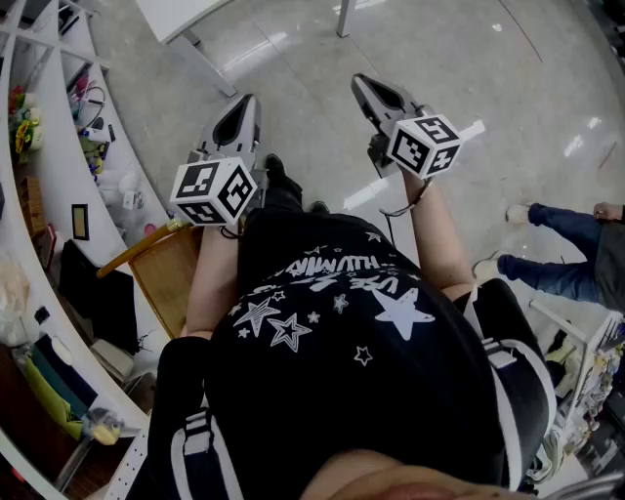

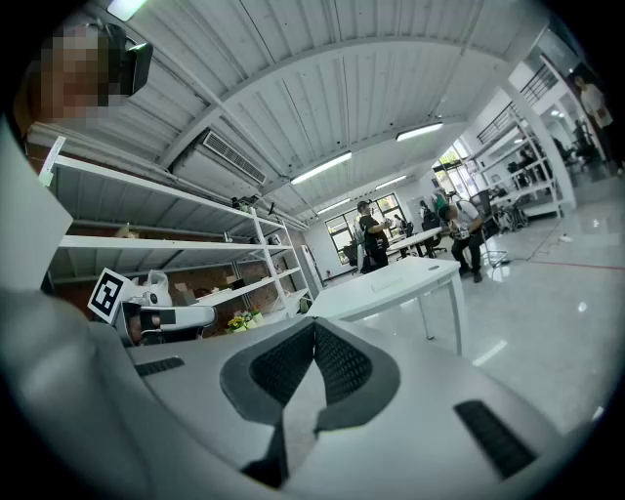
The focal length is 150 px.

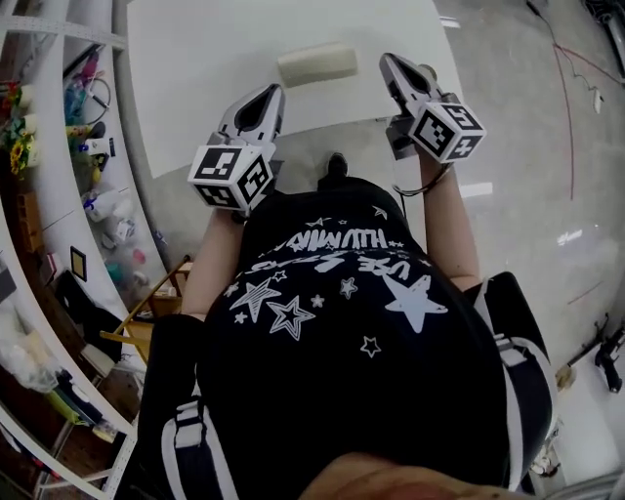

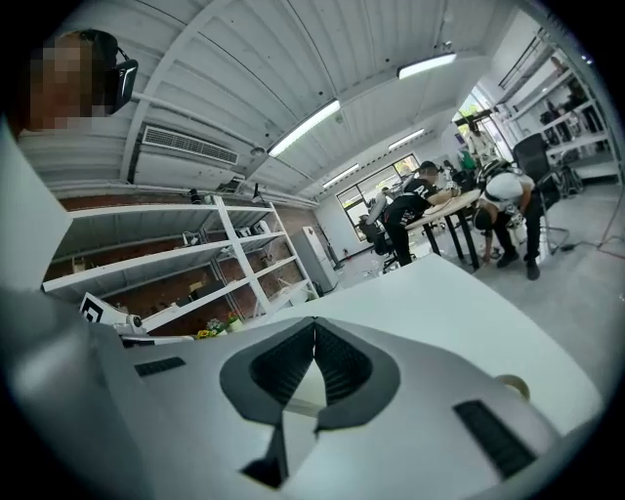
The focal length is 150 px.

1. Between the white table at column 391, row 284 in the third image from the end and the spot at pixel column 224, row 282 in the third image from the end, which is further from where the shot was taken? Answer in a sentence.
Of the spot at pixel column 224, row 282 in the third image from the end and the white table at column 391, row 284 in the third image from the end, the one with the larger depth is the spot at pixel column 224, row 282 in the third image from the end.
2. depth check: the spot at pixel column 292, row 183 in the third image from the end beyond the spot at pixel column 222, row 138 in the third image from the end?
Yes.
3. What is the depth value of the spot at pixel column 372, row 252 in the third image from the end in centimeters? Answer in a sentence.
The estimated depth of the spot at pixel column 372, row 252 in the third image from the end from the camera is 233 cm.
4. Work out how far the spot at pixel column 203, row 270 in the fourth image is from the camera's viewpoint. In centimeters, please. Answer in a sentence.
Measured from the camera, the spot at pixel column 203, row 270 in the fourth image is 161 cm away.
